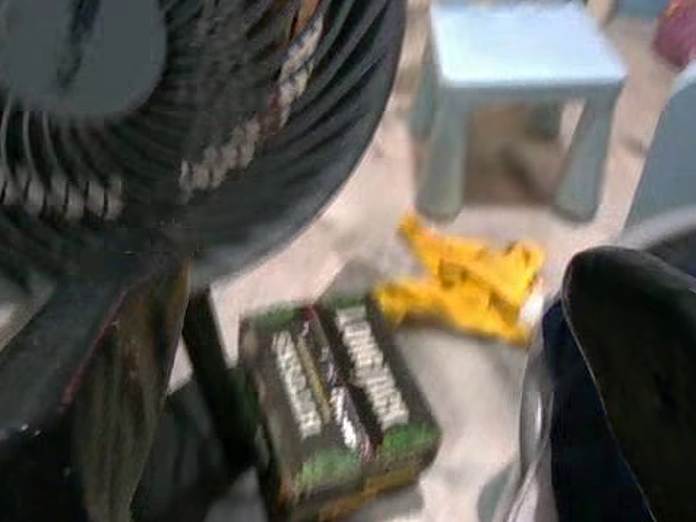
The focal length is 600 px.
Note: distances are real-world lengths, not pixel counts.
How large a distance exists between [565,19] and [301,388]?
797 millimetres

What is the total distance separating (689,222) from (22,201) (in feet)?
1.113

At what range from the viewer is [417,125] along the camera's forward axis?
1312 mm

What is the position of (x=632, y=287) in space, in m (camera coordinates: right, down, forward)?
(0.041, 0.004, 0.086)

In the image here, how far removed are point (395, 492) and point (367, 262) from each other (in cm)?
40.7

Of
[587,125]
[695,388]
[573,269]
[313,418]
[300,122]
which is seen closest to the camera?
[695,388]

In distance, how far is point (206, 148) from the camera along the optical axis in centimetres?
27.2

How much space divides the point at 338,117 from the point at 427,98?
1068 millimetres

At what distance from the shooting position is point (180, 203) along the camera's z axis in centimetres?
28.2

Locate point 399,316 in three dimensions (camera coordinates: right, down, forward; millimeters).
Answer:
(84, 89, 983)

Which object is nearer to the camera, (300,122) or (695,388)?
(695,388)

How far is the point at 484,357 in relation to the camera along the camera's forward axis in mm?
973

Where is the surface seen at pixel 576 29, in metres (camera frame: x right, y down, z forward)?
(0.402, -0.406, 1.035)

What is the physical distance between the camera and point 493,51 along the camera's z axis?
3.248 feet

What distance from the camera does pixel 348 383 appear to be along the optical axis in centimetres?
78.3

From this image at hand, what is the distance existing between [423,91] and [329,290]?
50.3 centimetres

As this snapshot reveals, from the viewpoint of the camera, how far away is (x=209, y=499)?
0.842 metres

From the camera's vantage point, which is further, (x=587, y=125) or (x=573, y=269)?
(x=587, y=125)

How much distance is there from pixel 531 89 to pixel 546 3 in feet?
0.887

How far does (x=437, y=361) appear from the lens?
969mm

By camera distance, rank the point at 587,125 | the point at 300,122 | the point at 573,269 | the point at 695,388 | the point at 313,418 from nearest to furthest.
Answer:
the point at 695,388, the point at 573,269, the point at 300,122, the point at 313,418, the point at 587,125

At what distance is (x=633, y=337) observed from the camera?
3.35 inches
